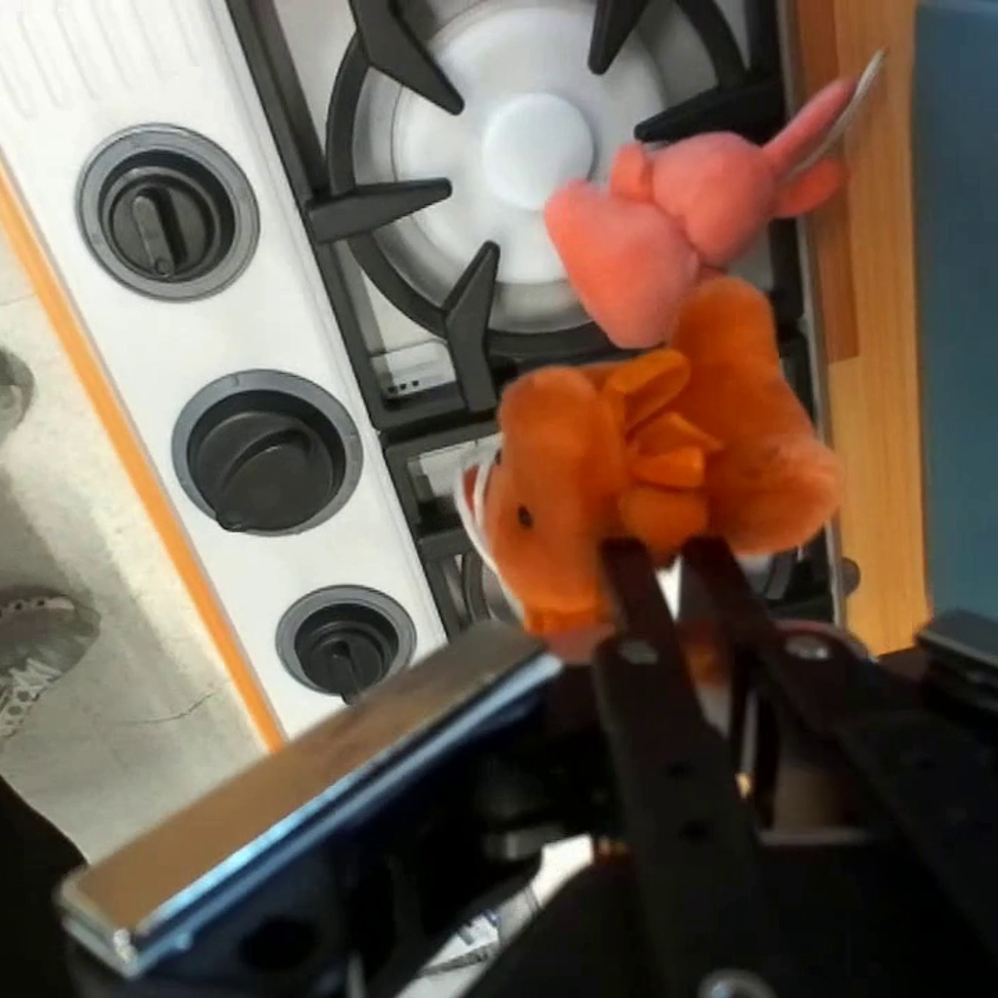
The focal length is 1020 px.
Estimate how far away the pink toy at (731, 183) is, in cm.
26.7
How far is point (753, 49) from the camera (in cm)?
27.0
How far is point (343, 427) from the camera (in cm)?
30.6
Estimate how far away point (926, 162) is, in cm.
25.8
